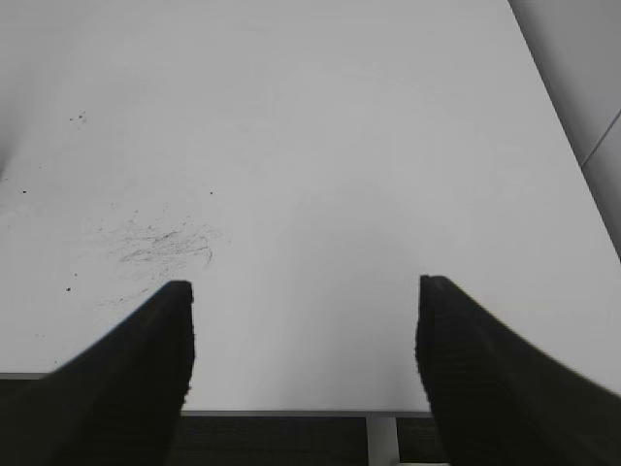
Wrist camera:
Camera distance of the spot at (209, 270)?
about 391 millimeters
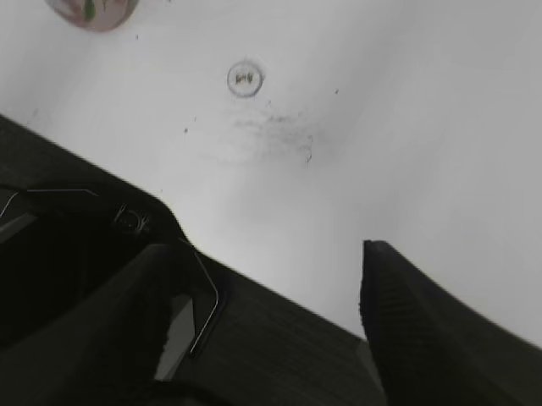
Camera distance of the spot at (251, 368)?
about 1111 millimeters
